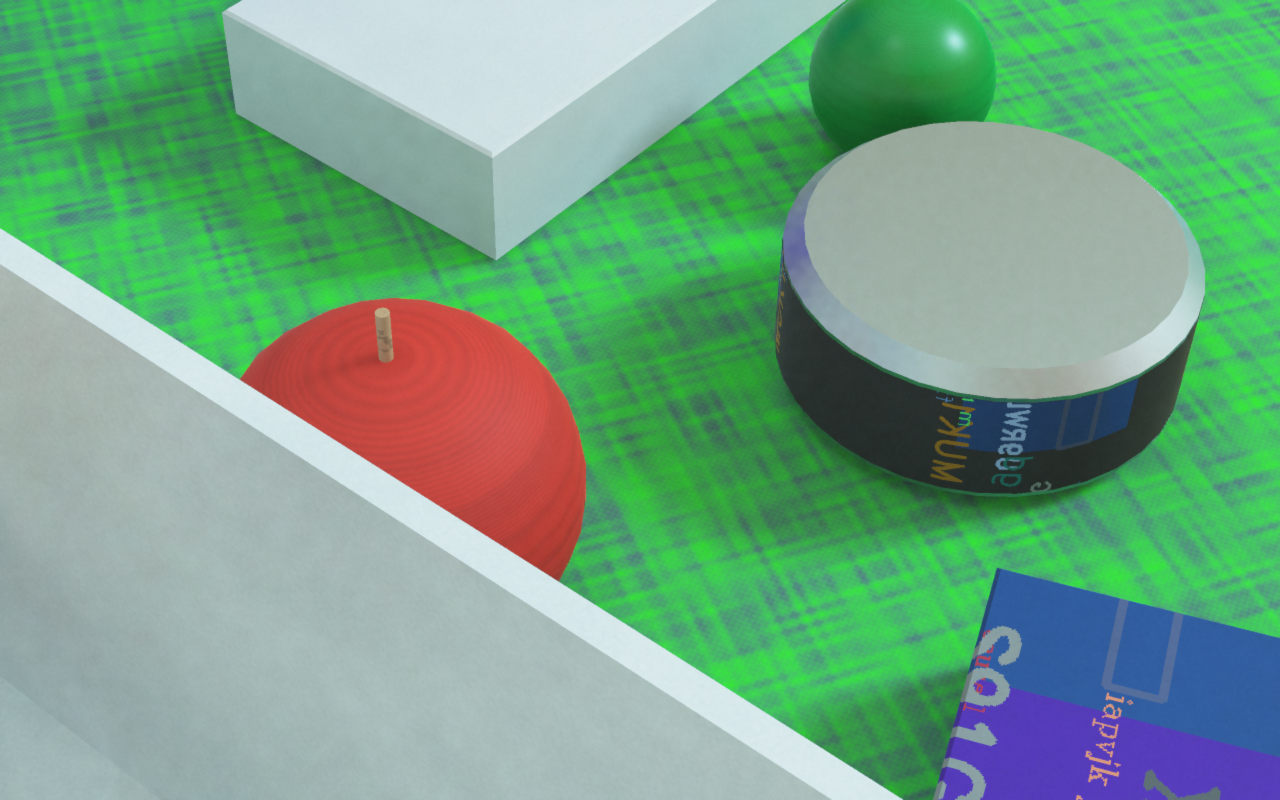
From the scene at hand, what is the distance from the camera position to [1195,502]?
1.405 ft

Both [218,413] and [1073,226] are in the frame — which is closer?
[218,413]

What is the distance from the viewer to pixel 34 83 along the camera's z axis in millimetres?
521

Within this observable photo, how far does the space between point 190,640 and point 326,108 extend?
19.4 centimetres

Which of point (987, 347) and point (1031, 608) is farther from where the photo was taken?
point (987, 347)

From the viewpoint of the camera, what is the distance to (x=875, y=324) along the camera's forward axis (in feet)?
1.352

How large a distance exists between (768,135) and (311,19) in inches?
4.35

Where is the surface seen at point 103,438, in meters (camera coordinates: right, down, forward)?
(-0.075, 0.005, 0.301)

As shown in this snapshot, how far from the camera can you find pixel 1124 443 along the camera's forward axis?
42.3 cm

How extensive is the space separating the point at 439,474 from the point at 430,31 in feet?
0.543

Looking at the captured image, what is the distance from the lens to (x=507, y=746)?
0.898 ft

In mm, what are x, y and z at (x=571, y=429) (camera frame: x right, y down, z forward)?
(-12, 5, 377)

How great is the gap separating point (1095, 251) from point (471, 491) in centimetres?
14.7

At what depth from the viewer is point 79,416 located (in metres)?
0.302

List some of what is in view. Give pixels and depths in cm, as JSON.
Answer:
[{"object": "ball", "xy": [899, 68], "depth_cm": 47.2}]

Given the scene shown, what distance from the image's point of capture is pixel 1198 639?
367 millimetres

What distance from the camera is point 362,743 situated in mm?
302
